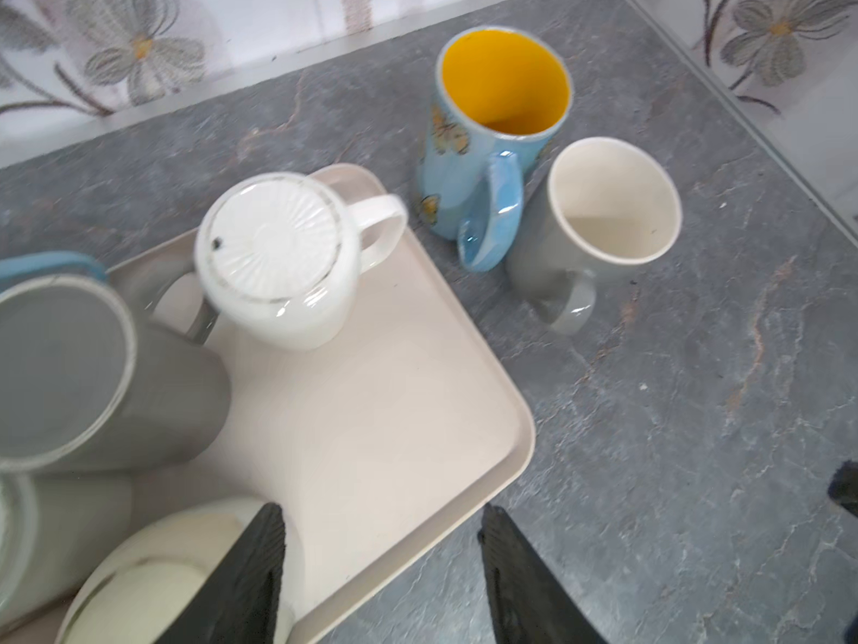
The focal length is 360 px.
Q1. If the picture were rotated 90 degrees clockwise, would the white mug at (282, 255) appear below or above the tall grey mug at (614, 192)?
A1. above

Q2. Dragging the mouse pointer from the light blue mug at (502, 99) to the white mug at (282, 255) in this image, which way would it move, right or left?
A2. left

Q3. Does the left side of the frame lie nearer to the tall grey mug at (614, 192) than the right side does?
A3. no

